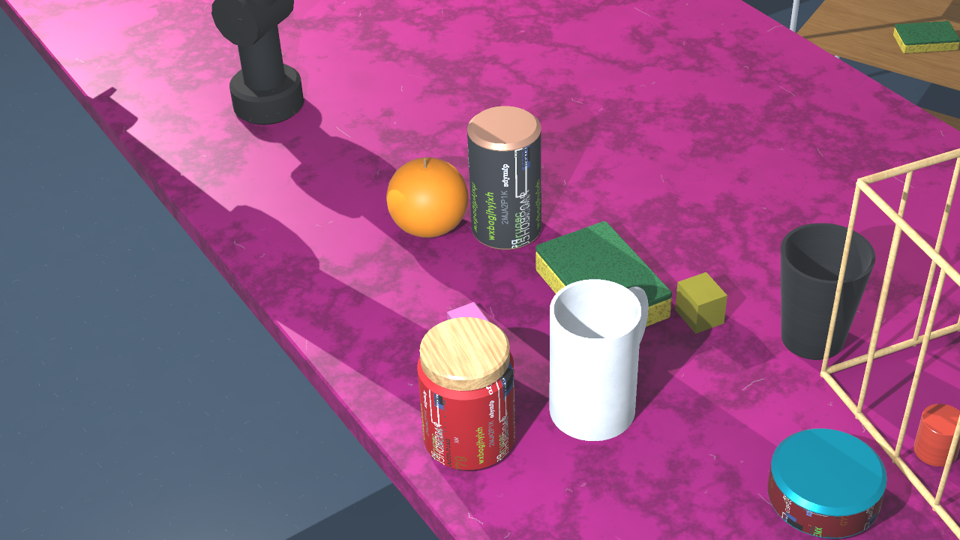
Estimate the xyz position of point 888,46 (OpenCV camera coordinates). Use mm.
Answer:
(790, -433, 2663)

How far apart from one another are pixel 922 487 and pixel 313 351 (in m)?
0.51

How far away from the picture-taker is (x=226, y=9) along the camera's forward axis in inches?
53.94

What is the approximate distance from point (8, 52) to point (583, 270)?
2.46 metres

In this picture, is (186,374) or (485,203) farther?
(186,374)

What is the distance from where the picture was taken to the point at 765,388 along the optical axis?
1.14 meters

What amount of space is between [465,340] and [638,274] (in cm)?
22.8

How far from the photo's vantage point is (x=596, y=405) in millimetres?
1076

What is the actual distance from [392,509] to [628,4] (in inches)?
38.32

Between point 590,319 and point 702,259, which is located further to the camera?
point 702,259

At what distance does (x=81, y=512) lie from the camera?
222.9 cm

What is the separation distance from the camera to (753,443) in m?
1.10

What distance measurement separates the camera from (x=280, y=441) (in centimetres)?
233.1

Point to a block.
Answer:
(700, 302)

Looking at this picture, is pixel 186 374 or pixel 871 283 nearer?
pixel 871 283

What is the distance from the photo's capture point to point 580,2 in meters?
1.62

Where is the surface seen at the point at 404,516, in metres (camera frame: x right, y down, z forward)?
(-0.121, 0.394, 2.203)

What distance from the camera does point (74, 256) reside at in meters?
2.71
